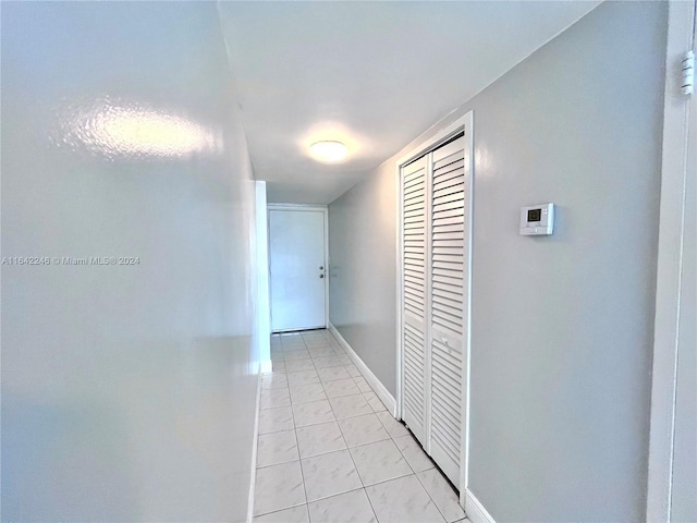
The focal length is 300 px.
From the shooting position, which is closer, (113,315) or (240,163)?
(113,315)

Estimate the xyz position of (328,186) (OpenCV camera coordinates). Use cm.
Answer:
(-22, -83, 329)

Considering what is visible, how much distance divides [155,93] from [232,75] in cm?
89

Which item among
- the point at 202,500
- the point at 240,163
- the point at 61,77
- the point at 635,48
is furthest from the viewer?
the point at 240,163

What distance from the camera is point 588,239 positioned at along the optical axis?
0.90 m

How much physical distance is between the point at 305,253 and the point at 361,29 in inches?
153

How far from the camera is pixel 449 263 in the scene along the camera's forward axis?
5.33ft

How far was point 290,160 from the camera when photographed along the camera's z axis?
235 cm

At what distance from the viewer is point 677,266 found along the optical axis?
2.28 ft

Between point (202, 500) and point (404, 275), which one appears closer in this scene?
point (202, 500)

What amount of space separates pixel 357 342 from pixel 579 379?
8.09 feet

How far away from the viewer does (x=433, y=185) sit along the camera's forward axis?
5.76 feet

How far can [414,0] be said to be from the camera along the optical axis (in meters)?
0.82

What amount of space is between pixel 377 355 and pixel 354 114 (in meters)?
2.00

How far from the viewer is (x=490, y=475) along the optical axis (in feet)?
4.33

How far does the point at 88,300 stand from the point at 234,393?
1.02 metres

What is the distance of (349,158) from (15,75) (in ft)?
7.07

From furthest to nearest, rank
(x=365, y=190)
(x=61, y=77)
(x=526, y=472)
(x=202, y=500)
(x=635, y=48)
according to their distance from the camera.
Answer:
(x=365, y=190) → (x=526, y=472) → (x=635, y=48) → (x=202, y=500) → (x=61, y=77)

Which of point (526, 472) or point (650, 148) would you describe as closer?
point (650, 148)

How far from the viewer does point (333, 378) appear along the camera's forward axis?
2.99 metres

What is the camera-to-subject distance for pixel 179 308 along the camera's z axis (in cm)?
52

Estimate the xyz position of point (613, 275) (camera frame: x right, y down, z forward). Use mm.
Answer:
(749, 38, 835)

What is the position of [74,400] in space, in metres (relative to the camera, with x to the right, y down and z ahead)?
(-0.24, 0.12, 0.26)
